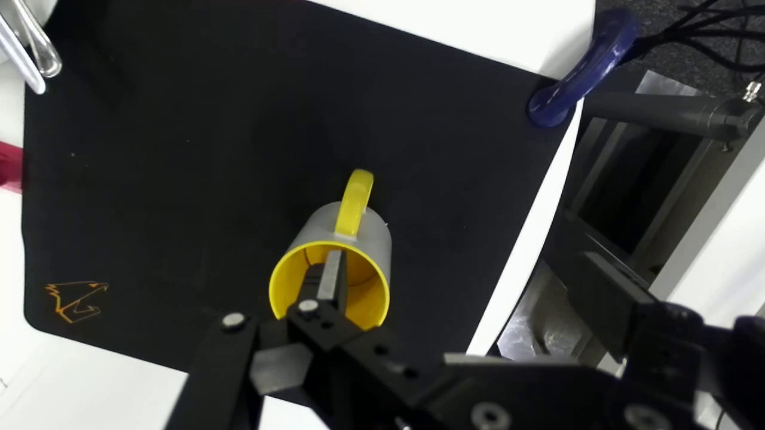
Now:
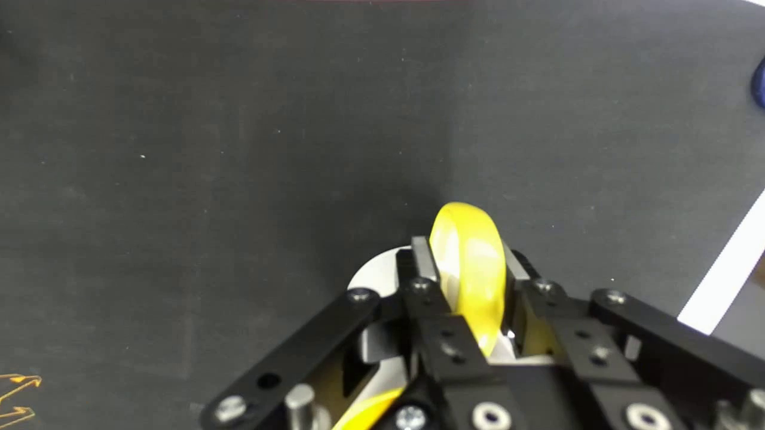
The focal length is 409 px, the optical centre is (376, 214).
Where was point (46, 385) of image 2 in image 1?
[111, 290]
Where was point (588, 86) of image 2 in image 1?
[434, 106]
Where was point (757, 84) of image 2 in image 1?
[527, 106]
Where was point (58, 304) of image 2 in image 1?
[126, 233]
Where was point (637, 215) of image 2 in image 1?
[473, 182]
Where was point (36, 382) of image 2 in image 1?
[104, 287]
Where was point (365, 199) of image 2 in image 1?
[313, 169]
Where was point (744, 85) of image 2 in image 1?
[521, 106]
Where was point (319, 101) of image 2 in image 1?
[286, 111]
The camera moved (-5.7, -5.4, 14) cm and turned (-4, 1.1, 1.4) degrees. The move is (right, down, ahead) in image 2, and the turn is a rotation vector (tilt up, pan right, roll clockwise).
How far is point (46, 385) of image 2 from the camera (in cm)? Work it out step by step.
Match in image 1: (111, 290)
Lens distortion: small
Corrected for the turn = (111, 290) rotated by (4, -1.1, -1.4) degrees = (104, 268)
Shift in y = 268 - 385 = -117 px
Pixels from centre = 268 - 214 = 54 px
Depth = (focal length · move down - pixels from centre · move ahead) / shift = (409 · (-5.4) - 54 · 14) / (-117) = (-2208.6 - 756) / (-117) = -2964.6 / (-117) = 25.3 cm
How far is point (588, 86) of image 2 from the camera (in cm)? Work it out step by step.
Match in image 1: (434, 106)
Lens distortion: small
Corrected for the turn = (434, 106) rotated by (4, -1.1, -1.4) degrees = (424, 74)
Shift in x = 424 - 588 = -164 px
Pixels from centre = 424 - 376 = 48 px
Depth = (focal length · move right - pixels from centre · move ahead) / shift = (409 · (-5.7) - 48 · 14) / (-164) = (-2331.3 - 672) / (-164) = -3003.3 / (-164) = 18.3 cm
